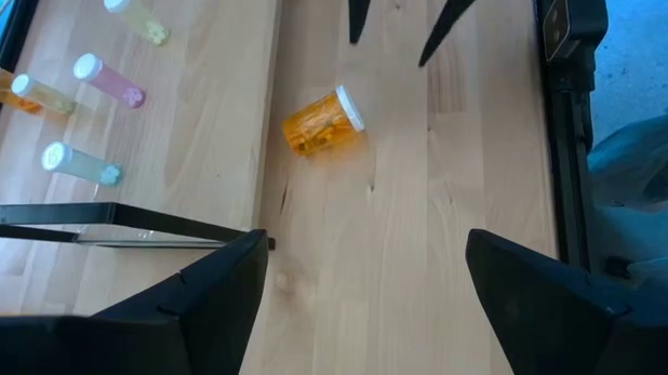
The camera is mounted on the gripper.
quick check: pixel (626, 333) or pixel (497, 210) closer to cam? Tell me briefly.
Pixel (626, 333), by the look of it.

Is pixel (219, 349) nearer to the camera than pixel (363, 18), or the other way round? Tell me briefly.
Pixel (219, 349) is closest.

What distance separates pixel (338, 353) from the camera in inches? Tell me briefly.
11.5 inches, roughly.

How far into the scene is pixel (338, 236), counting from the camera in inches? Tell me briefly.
Its depth is about 12.6 inches.

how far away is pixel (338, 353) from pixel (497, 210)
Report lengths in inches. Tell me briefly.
Around 7.1 inches, point to point.

